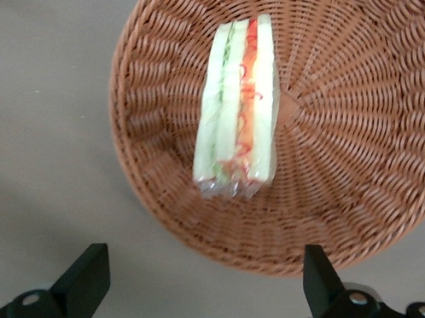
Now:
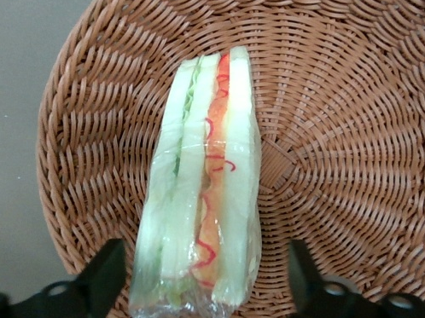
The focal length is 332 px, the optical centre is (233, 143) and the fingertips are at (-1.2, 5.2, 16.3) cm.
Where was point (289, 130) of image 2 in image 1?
[299, 81]
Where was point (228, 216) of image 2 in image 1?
[258, 126]
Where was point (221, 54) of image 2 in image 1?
[250, 20]
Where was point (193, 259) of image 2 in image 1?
[235, 151]
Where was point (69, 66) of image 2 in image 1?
[138, 24]
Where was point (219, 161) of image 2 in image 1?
[251, 92]
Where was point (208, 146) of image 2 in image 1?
[243, 83]
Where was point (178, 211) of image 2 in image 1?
[225, 122]
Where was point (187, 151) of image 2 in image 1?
[228, 86]
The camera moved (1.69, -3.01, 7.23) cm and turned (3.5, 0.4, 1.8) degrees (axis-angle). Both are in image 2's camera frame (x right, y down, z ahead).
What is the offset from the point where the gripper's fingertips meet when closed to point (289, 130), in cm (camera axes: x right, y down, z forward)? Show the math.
Same point in image 1: (299, 81)
Lens distortion: small
Without the rotation = (299, 81) rotated by (-3.5, -0.4, -1.8) degrees = (294, 100)
Disparity in y = 100 − 130 = -30 px
Pixels from centre = 100 − 143 = -43 px
Depth = (focal length × move down − pixels from centre × move ahead) ÷ disparity = (332 × (-3.01) − (-43) × 7.23) ÷ (-30) = (-999.32 − (-310.89)) ÷ (-30) = -688.43 ÷ (-30) = 22.9 cm
Right of the camera = (x − centre x) × depth ÷ focal length = (289 − 233) × 22.9 ÷ 332 = 3.9 cm
Down from the camera = (y − centre y) × depth ÷ focal length = (130 − 143) × 22.9 ÷ 332 = -0.9 cm
From the fingertips = (right, down, depth) − fingertips = (3.9, -0.9, 22.9) − (-1.2, 5.2, 16.3) = (5.1, -6.1, 6.6) cm
Between the fingers? no
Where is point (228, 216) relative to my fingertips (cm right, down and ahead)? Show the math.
Same point in image 1: (258, 126)
Lens distortion: small
Without the rotation = (258, 126) rotated by (-3.5, -0.4, -1.8) degrees = (255, 146)
Disparity in y = 146 − 216 = -70 px
Pixels from centre = 146 − 143 = 3 px
Depth = (focal length × move down − pixels from centre × move ahead) ÷ disparity = (332 × (-3.01) − 3 × 7.23) ÷ (-70) = (-999.32 − 21.69) ÷ (-70) = -1021.01 ÷ (-70) = 14.6 cm
Right of the camera = (x − centre x) × depth ÷ focal length = (228 − 233) × 14.6 ÷ 332 = -0.2 cm
Down from the camera = (y − centre y) × depth ÷ focal length = (216 − 143) × 14.6 ÷ 332 = 3.2 cm
From the fingertips = (right, down, depth) − fingertips = (-0.2, 3.2, 14.6) − (-1.2, 5.2, 16.3) = (1.0, -2.0, -1.7) cm
Between the fingers? no
